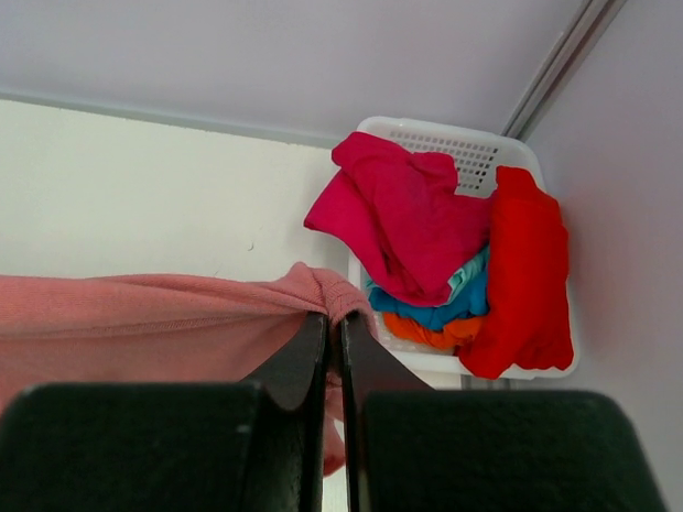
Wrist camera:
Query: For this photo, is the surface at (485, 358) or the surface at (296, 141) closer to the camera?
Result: the surface at (485, 358)
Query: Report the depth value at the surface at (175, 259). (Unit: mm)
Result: 570 mm
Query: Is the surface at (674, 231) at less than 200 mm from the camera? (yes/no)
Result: no
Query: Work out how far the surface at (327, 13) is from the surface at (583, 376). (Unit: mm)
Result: 524 mm
